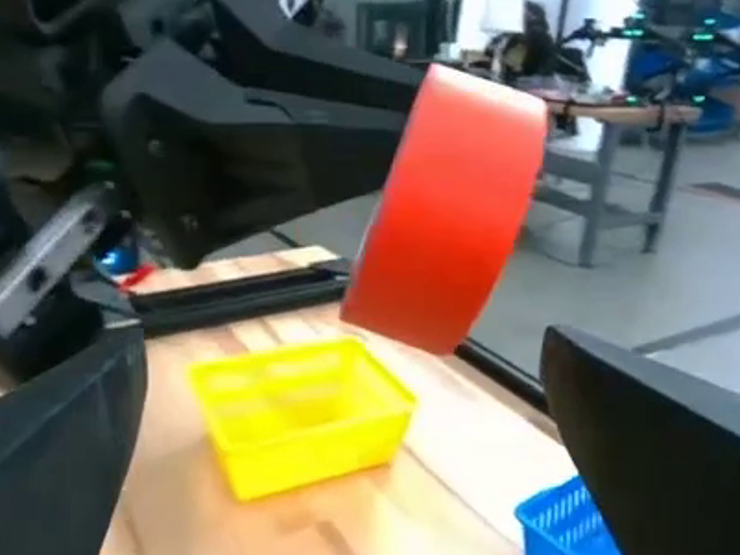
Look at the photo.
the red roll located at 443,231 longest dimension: 0.056 metres.
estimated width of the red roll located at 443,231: 0.026 metres.
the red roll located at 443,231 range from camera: 0.112 metres.
